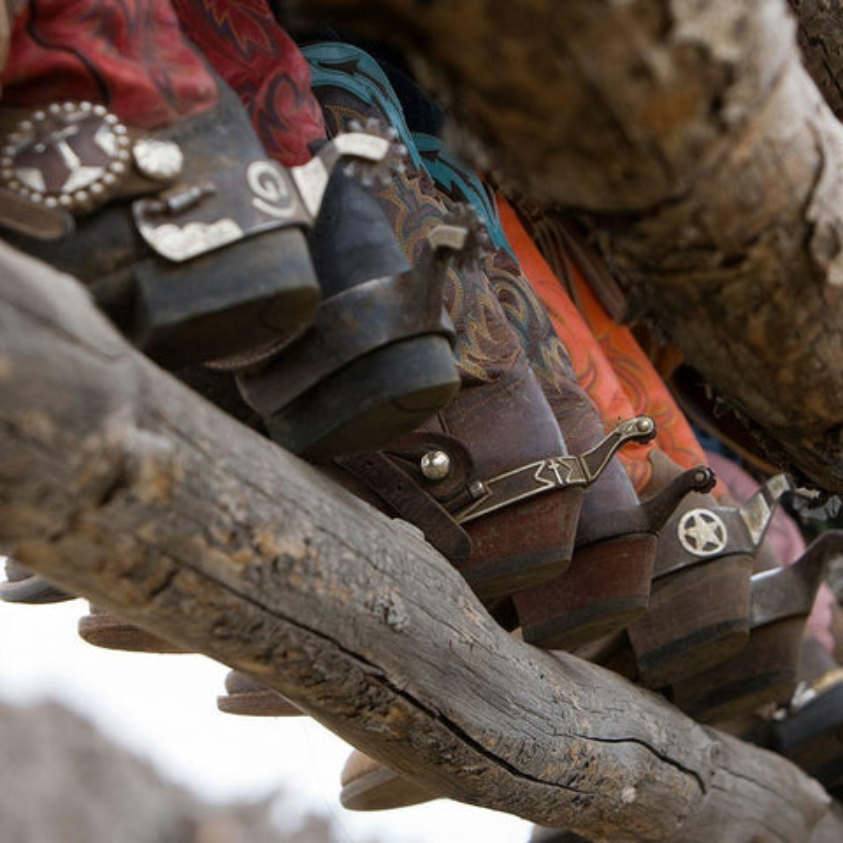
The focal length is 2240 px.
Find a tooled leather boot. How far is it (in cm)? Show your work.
Location: (494, 392)
Opposite edges: (352, 50), (525, 582)
Apparent size = √((525 − 352)² + (582 − 50)²) = 559 px
True size ≈ 30.0 cm
Distance from the camera = focal length × true size ÷ apparent size = 2240 × 30.0 ÷ 559 = 120.2 cm
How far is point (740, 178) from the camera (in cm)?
89.8
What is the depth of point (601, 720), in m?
1.297
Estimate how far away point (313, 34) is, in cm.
122.2
